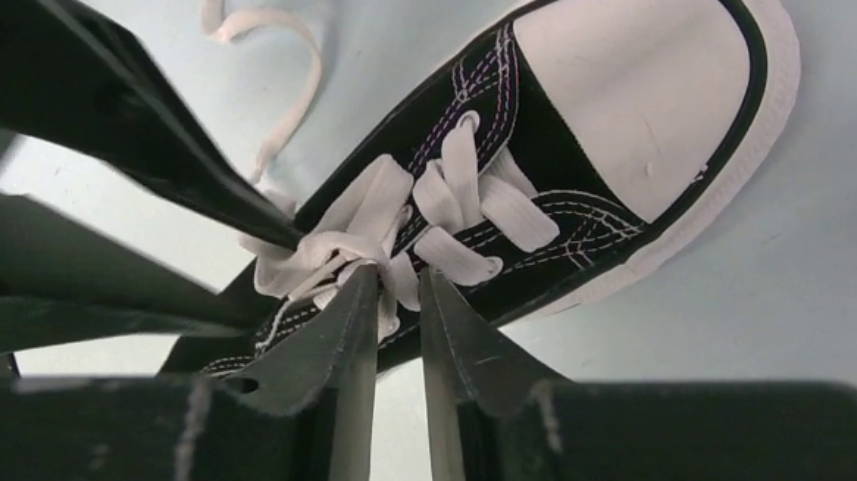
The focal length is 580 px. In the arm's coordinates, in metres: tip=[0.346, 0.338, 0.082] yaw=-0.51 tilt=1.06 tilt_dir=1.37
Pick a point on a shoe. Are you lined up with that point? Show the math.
Shoe: pixel (646, 47)
Where the gripper would land if it went straight down: (402, 276)
Gap right in the picture: about 0.061 m
Gap up in the picture: about 0.056 m
Picture right, in the arm's axes = (cos(yaw), sin(yaw)) = (cos(-0.51), sin(-0.51)) = (0.873, -0.488)
Picture up, in the arm's axes = (-sin(yaw), cos(yaw)) = (0.488, 0.873)
Move = gap right * picture right + gap up * picture up = 0.061 * (0.873, -0.488) + 0.056 * (0.488, 0.873) = (0.081, 0.019) m
Goal = tip + move = (0.346, 0.338) + (0.081, 0.019) = (0.427, 0.357) m
Length of the move = sqrt(0.081^2 + 0.019^2) = 0.083 m
Lined up (within 0.02 m)? 0.083 >= 0.02, so no
